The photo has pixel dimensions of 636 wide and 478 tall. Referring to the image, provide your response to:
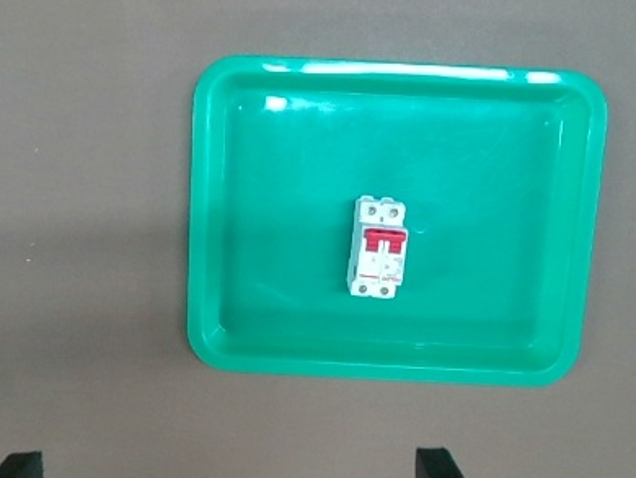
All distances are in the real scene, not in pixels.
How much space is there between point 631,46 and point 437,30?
6.30 inches

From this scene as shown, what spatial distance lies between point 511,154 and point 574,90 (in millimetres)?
69

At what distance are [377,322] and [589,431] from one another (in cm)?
21.8

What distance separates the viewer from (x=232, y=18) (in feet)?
1.69

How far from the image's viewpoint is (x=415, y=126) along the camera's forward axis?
0.54 m

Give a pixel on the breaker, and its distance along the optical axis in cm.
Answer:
(380, 248), 48.7 cm

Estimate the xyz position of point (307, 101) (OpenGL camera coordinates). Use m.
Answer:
(-0.010, 0.115, -0.530)

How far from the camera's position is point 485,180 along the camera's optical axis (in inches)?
21.52

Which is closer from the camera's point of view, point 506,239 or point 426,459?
point 426,459

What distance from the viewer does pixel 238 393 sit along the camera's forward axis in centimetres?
56.8

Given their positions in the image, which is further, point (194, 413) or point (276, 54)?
point (194, 413)

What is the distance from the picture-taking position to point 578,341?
0.55 m

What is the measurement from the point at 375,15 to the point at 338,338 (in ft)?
0.91

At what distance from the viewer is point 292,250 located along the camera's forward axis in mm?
550

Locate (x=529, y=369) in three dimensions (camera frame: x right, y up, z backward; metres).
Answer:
(0.178, -0.111, -0.549)

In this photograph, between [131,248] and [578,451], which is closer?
[131,248]

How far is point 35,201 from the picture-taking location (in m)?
0.53

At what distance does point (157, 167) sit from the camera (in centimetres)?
53.3
